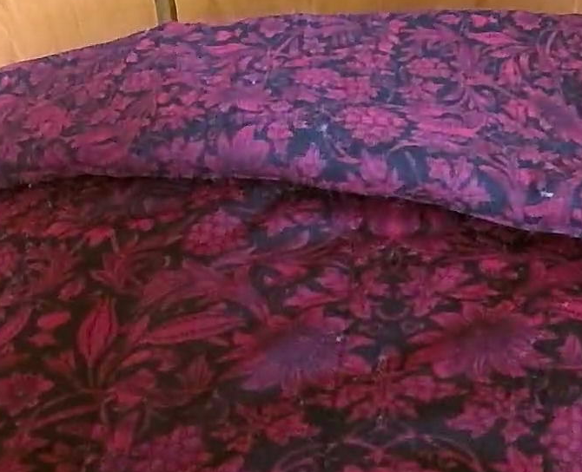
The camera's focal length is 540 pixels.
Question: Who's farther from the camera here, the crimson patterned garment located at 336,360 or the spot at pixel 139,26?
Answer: It would be the spot at pixel 139,26.

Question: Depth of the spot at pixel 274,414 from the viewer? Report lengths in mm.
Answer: Somewhere near 106 mm.

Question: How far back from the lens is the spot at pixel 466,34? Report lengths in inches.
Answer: 8.5 in or so.

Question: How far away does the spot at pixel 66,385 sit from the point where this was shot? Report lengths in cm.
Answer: Its depth is about 11.8 cm.

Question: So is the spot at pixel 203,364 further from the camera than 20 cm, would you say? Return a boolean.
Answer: False

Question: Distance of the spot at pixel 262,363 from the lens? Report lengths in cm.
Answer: Roughly 11.8 cm.

